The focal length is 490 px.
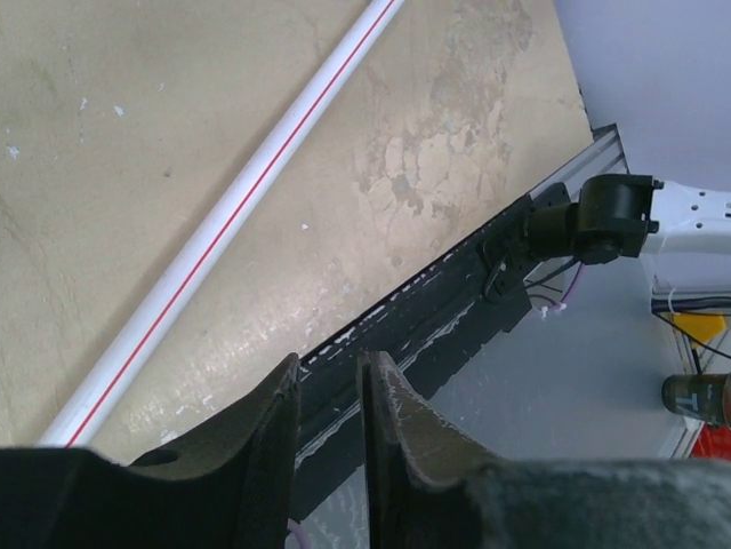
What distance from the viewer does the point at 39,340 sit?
0.993ft

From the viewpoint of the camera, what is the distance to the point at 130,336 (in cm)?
32.0

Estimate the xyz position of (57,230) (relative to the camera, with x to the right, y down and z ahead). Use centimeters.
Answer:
(-19.7, -2.8, 31.2)

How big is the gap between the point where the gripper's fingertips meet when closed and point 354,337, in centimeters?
30.0

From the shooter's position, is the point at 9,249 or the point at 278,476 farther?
the point at 9,249

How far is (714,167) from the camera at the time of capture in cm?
68.9

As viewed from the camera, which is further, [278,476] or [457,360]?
[457,360]

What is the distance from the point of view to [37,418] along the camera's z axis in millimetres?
300

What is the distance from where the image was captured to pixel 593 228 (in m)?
0.500

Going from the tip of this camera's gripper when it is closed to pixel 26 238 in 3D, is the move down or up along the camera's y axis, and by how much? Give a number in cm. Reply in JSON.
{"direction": "up", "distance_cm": 4.9}

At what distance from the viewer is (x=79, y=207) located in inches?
12.60

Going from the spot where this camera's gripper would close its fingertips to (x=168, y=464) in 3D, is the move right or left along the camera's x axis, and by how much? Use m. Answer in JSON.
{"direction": "left", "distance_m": 0.019}

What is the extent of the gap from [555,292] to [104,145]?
0.528 m

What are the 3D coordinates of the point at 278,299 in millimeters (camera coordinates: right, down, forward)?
(-72, 20, 405)

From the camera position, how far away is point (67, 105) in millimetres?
319

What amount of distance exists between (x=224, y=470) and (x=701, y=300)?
888 mm

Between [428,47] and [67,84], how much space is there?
357mm

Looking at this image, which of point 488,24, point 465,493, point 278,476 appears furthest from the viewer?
point 488,24

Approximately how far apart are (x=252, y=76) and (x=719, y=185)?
0.666 m

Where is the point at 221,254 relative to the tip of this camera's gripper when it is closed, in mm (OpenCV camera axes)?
(-101, -41, 222)

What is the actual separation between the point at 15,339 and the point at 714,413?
886 mm

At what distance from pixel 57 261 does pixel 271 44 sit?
0.793ft

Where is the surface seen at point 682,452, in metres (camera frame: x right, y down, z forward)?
(0.561, 0.314, 0.856)

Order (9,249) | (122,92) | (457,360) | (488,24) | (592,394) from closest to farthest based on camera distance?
(9,249)
(122,92)
(457,360)
(488,24)
(592,394)

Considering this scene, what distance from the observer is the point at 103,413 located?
0.997 feet

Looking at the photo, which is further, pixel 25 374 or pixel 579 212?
pixel 579 212

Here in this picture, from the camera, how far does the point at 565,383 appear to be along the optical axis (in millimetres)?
641
